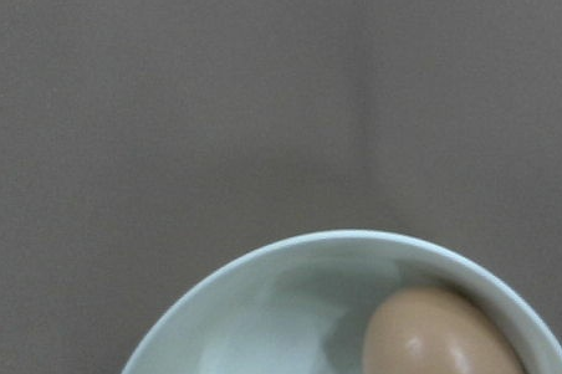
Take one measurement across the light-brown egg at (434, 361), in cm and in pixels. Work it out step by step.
Real size ≈ 4.1 cm
Endpoints: (363, 361), (519, 361)
Size in the image = 519 - 363 = 156 px
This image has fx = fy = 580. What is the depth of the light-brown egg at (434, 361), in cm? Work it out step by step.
Distance = focal length · real size / size in the image = 580 · 4.1 / 156 = 15.2 cm
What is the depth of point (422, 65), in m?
0.189
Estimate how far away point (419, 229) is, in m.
0.185
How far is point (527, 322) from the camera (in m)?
0.145
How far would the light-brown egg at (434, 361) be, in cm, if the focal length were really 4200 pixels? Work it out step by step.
Distance = focal length · real size / size in the image = 4200 · 4.1 / 156 = 110.4 cm
